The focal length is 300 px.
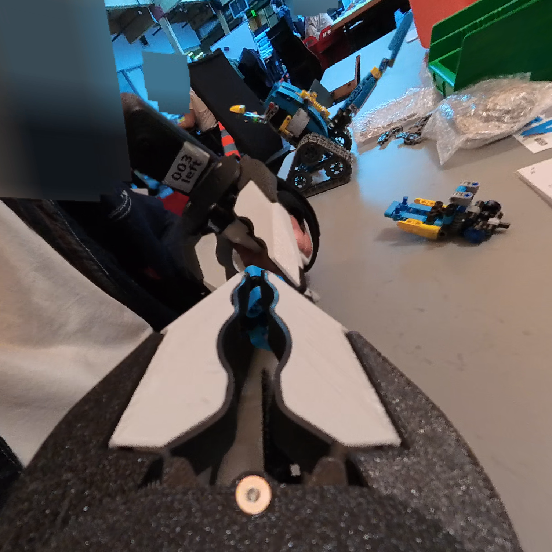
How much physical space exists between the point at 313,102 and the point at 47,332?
48.4 centimetres

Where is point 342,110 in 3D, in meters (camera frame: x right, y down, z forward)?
(0.101, -0.256, 0.506)

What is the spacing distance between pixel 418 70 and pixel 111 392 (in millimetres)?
998

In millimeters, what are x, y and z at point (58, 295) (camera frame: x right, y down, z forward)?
(-205, 20, 263)

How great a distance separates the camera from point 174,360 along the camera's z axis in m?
0.081

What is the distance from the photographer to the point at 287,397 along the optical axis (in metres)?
0.071

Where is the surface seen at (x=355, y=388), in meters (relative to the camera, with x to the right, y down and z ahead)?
(0.020, 0.029, 0.075)

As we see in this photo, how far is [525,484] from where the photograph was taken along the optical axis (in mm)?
142

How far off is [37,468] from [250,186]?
0.659 feet

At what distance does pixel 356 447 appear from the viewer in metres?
0.061

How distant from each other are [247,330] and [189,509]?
0.112 m

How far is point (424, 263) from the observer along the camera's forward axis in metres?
0.290

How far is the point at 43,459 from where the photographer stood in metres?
0.054

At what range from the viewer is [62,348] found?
9.90 inches

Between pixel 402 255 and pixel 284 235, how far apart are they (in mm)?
176

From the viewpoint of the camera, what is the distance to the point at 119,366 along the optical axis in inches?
3.05

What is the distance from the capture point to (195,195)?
26.7cm
